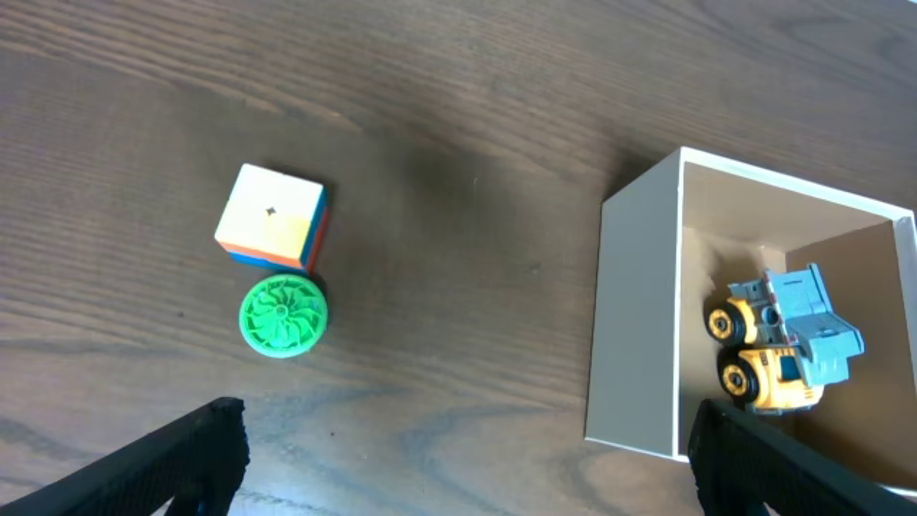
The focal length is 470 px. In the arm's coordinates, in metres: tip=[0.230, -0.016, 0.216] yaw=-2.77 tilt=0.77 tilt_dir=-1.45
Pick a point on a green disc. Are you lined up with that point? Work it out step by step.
Green disc: pixel (284, 307)
Spot straight below the gripper: (378, 403)
Error right in the image ≈ -0.061 m
Error up in the image ≈ 0.057 m
Image right, in the arm's axes = (cos(yaw), sin(yaw)) = (cos(-2.77), sin(-2.77)) = (-0.932, -0.363)
Image up, in the arm's axes = (-sin(yaw), cos(yaw)) = (0.363, -0.932)
Move = error right × image right + error up × image up = -0.061 × (-0.932, -0.363) + 0.057 × (0.363, -0.932) = (0.078, -0.031) m
Goal = tip + move = (0.230, -0.016) + (0.078, -0.031) = (0.308, -0.047) m
Length of the move = √(0.078² + (-0.031)²) = 0.084 m
Lined up (within 0.02 m)? 0.084 ≥ 0.02, so no
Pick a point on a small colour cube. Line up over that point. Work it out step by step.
Small colour cube: pixel (275, 214)
Spot straight below the gripper: (378, 403)
Error right in the image ≈ -0.070 m
Error up in the image ≈ 0.108 m
Image right, in the arm's axes = (cos(yaw), sin(yaw)) = (cos(-2.77), sin(-2.77)) = (-0.932, -0.363)
Image up, in the arm's axes = (-sin(yaw), cos(yaw)) = (0.363, -0.932)
Move = error right × image right + error up × image up = -0.070 × (-0.932, -0.363) + 0.108 × (0.363, -0.932) = (0.104, -0.075) m
Goal = tip + move = (0.230, -0.016) + (0.104, -0.075) = (0.334, -0.091) m
Length of the move = √(0.104² + (-0.075)²) = 0.128 m
Lined up already (within 0.02 m)? 0.128 ≥ 0.02, so no
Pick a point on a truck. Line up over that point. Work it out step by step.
Truck: pixel (778, 328)
Spot straight below the gripper: (378, 403)
Error right in the image ≈ 0.268 m
Error up in the image ≈ 0.051 m
Image right, in the arm's axes = (cos(yaw), sin(yaw)) = (cos(-2.77), sin(-2.77)) = (-0.932, -0.363)
Image up, in the arm's axes = (-sin(yaw), cos(yaw)) = (0.363, -0.932)
Move = error right × image right + error up × image up = 0.268 × (-0.932, -0.363) + 0.051 × (0.363, -0.932) = (-0.231, -0.145) m
Goal = tip + move = (0.230, -0.016) + (-0.231, -0.145) = (-0.001, -0.161) m
Length of the move = √((-0.231)² + (-0.145)²) = 0.273 m
Lined up already (within 0.02 m)? 0.273 ≥ 0.02, so no
